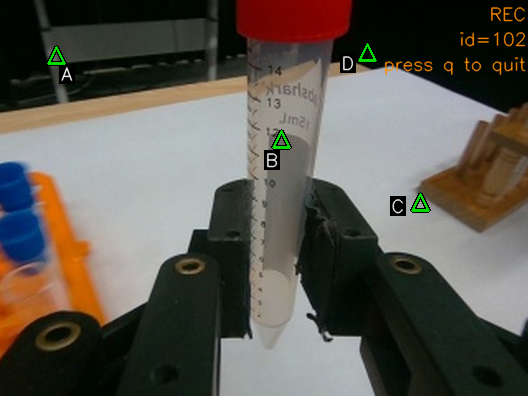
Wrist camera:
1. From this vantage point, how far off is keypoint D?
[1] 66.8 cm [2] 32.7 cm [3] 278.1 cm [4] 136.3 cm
4
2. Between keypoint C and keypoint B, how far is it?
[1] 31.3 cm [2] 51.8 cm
1
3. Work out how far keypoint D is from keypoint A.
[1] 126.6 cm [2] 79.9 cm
1
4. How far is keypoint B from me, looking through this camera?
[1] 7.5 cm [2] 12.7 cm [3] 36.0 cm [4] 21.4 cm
1
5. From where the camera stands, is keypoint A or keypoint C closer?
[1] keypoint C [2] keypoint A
1
